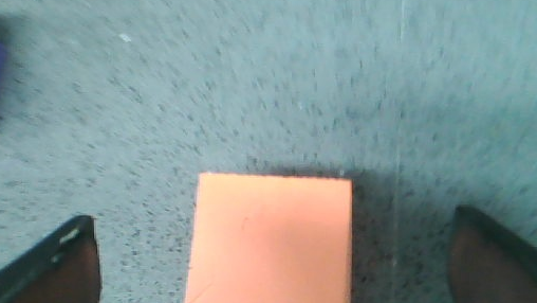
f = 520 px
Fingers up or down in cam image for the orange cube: Down.
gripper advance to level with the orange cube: 5.4 centimeters.
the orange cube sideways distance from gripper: 0.4 centimeters to the left.
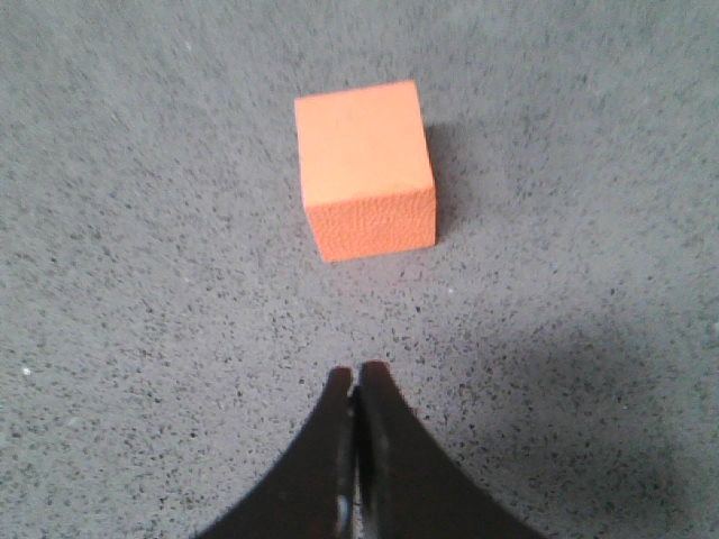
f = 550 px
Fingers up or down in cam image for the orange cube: Up.
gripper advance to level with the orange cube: 14.7 centimeters.
